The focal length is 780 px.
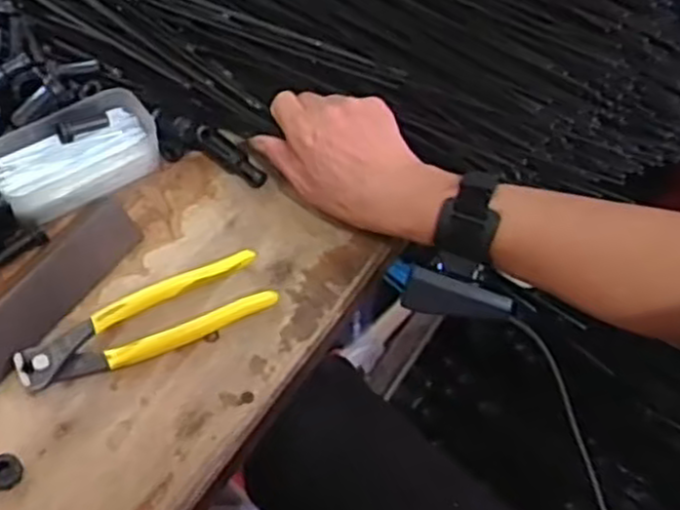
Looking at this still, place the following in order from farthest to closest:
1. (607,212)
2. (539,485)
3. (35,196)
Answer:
(539,485) > (35,196) > (607,212)

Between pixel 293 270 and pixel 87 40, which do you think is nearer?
pixel 293 270

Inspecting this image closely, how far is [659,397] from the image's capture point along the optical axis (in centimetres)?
106.9

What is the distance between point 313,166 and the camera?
0.53 metres

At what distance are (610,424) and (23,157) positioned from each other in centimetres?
82.4

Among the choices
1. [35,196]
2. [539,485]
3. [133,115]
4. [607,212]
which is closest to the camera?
[607,212]

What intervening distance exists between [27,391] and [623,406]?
32.04 inches

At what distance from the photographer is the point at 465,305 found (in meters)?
0.51

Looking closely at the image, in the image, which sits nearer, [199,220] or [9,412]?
[9,412]

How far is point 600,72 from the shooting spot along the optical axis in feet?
1.89

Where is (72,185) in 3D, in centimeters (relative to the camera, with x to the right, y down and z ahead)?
(-19.2, -5.0, 55.0)

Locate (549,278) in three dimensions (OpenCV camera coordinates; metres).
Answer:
(0.126, 0.014, 0.476)

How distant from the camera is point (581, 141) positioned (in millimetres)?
578

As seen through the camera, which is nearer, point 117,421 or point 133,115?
point 117,421

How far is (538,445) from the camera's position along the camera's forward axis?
1089mm

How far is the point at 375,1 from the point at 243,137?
14.8 centimetres

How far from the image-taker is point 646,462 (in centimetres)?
103.8

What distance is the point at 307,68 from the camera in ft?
1.96

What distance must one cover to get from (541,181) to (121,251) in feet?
1.01

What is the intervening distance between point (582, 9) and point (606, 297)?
0.781 feet

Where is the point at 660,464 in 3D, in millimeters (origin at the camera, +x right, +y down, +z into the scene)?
(411, 268, 1033)

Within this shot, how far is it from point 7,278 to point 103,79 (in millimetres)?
169

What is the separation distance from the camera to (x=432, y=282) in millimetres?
509
